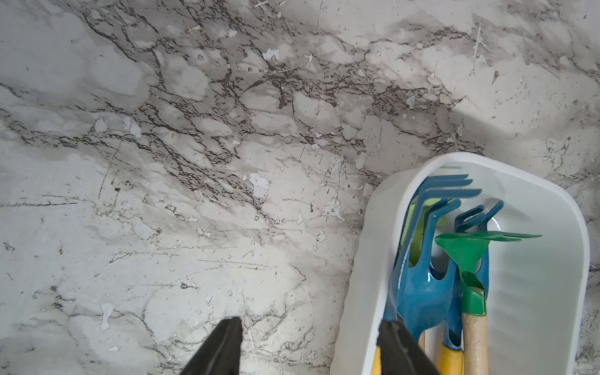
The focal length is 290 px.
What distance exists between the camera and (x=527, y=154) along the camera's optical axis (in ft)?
0.89

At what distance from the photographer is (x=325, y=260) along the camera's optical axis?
225 millimetres

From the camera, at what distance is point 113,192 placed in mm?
187

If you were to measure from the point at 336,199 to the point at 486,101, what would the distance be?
0.547ft

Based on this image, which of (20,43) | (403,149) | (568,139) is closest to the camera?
(20,43)

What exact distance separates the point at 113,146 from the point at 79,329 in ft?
0.35

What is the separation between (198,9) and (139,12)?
3.6 cm

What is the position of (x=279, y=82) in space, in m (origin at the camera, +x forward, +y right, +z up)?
(0.208, -0.015, 0.072)

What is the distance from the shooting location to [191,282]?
202mm

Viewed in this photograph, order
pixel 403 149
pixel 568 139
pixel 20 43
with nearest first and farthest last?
pixel 20 43 → pixel 403 149 → pixel 568 139

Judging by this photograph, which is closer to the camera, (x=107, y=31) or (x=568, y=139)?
(x=107, y=31)

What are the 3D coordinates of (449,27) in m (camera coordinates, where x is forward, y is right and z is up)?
(0.242, 0.131, 0.131)

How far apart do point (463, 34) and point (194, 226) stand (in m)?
0.27

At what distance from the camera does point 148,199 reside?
19.2 cm

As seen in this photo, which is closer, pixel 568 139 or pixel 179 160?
pixel 179 160

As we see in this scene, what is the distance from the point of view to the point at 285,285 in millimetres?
218

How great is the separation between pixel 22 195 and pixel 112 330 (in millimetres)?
93

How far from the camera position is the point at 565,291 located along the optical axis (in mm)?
209

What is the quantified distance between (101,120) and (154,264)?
0.302 feet

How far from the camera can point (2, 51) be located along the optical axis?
6.63 inches

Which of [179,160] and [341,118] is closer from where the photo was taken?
[179,160]

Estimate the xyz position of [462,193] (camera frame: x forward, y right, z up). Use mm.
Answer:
(203, 116, -4)

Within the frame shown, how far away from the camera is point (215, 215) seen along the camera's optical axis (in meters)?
0.20
